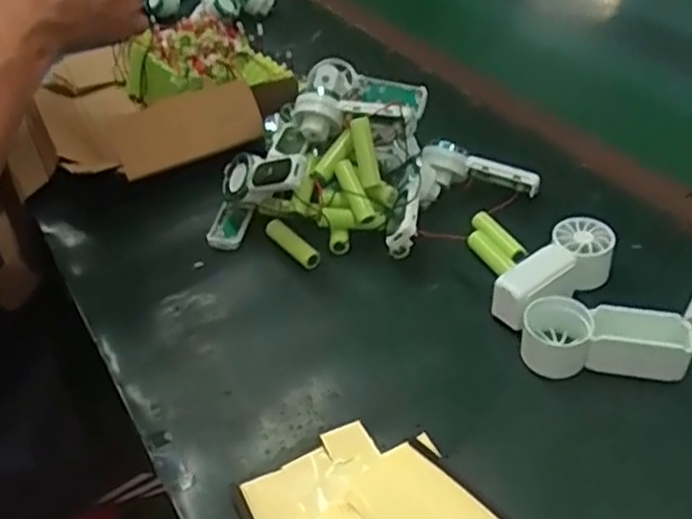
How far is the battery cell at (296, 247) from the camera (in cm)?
54.5
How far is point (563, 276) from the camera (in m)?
0.461
